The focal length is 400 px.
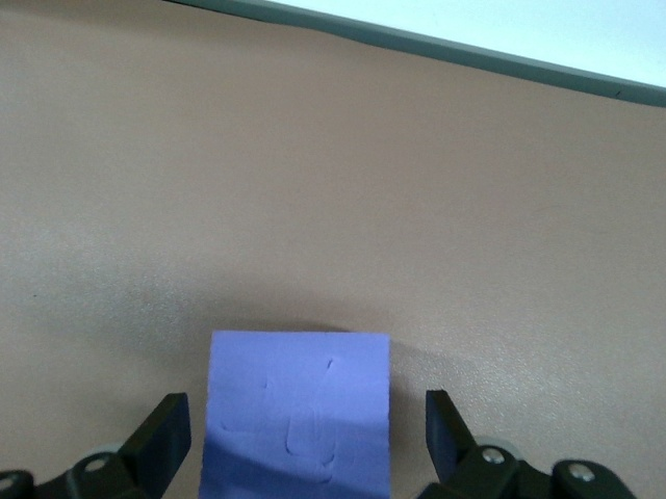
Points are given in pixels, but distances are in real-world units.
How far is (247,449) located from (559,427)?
142 millimetres

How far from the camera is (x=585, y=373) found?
0.187m

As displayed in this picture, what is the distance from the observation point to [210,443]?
130 millimetres

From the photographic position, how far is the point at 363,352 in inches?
5.31

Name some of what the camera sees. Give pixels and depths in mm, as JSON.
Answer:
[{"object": "purple block", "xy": [300, 400], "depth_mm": 132}]

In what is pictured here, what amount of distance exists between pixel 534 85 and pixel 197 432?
0.253 m

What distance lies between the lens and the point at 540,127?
0.711 feet

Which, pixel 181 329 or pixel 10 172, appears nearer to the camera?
pixel 181 329

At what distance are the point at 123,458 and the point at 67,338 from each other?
12.1 cm

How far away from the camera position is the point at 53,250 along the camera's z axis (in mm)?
214

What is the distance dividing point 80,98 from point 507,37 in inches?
9.88

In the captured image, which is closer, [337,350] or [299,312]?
[337,350]

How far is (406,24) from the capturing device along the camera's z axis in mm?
238

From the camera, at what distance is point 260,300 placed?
7.95 inches

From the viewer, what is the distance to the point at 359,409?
130 mm

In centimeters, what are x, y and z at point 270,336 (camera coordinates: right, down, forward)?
(-2.3, 3.0, 14.0)

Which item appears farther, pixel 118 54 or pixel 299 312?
pixel 118 54

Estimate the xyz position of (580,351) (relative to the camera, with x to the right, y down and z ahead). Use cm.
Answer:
(11.6, 4.8, 18.9)
